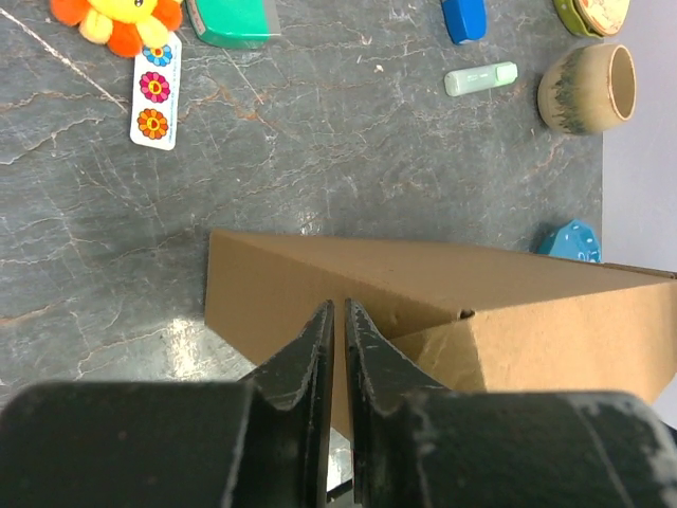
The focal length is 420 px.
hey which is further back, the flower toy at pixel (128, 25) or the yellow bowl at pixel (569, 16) the yellow bowl
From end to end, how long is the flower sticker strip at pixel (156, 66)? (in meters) 0.059 meters
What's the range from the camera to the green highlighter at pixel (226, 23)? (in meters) 0.248 meters
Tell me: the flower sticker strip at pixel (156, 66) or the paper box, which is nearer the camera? the paper box
